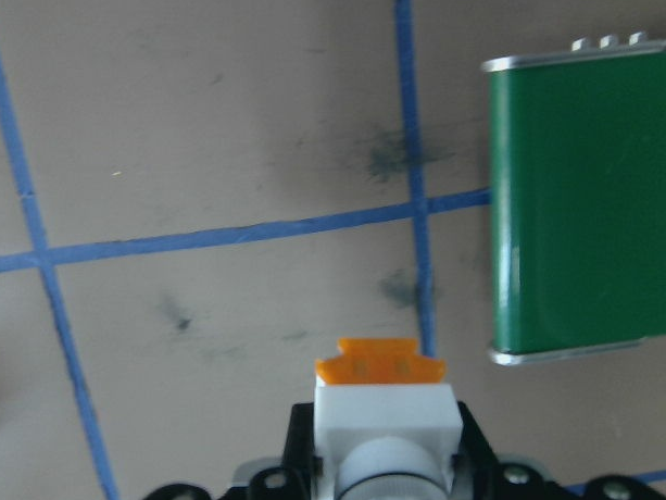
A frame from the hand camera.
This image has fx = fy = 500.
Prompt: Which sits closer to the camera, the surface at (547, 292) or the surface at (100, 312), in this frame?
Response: the surface at (547, 292)

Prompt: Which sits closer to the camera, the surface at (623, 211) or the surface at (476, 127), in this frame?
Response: the surface at (623, 211)

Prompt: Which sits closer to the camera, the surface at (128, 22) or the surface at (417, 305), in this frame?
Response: the surface at (128, 22)

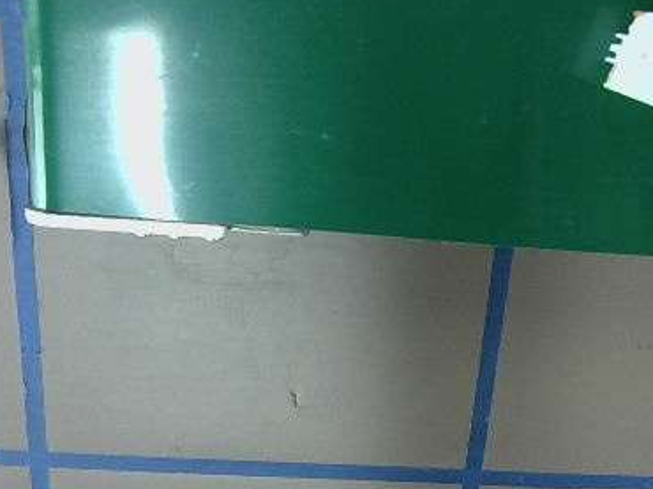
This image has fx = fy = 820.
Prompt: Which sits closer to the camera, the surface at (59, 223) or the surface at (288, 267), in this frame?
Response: the surface at (59, 223)

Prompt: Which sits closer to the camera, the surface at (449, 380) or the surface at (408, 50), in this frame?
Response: the surface at (408, 50)

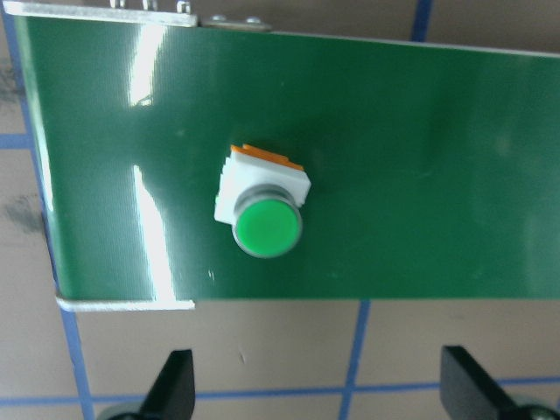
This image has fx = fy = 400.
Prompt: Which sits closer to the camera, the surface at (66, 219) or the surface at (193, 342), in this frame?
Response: the surface at (66, 219)

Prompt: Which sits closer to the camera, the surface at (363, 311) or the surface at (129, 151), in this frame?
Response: the surface at (129, 151)

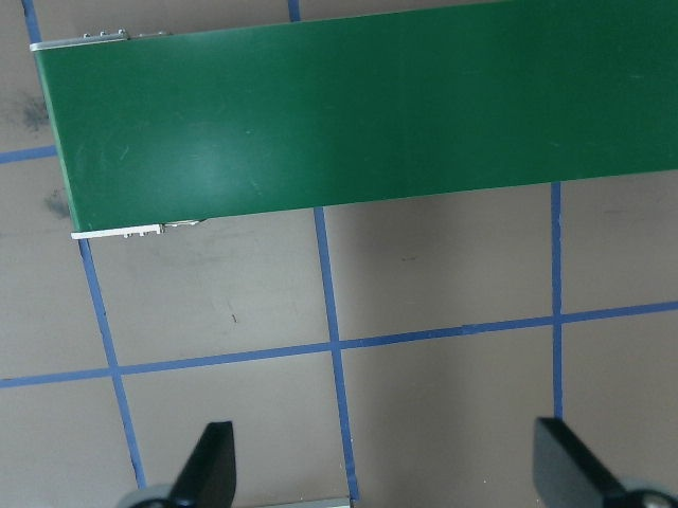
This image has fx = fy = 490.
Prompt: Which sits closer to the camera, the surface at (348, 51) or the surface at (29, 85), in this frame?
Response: the surface at (348, 51)

